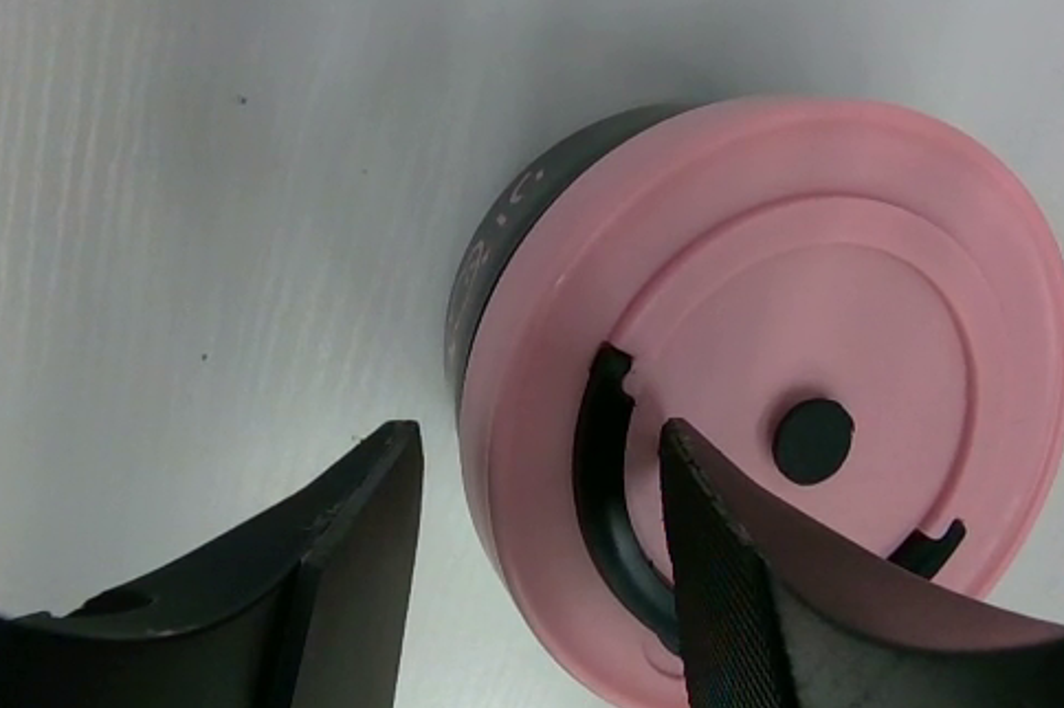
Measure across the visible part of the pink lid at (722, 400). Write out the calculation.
Actual span ≈ 12.0 cm
Edges: (474, 508), (1057, 257)
Span in the image = √((1057 - 474)² + (508 - 257)²) = 635 px
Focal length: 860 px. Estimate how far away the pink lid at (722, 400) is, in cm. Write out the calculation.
Depth = focal length · actual span / span in the image = 860 · 12.0 / 635 = 16.3 cm
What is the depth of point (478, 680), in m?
0.249
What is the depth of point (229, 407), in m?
0.211
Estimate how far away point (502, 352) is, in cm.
14.4
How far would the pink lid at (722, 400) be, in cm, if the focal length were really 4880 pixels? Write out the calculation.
Depth = focal length · actual span / span in the image = 4880 · 12.0 / 635 = 92.2 cm
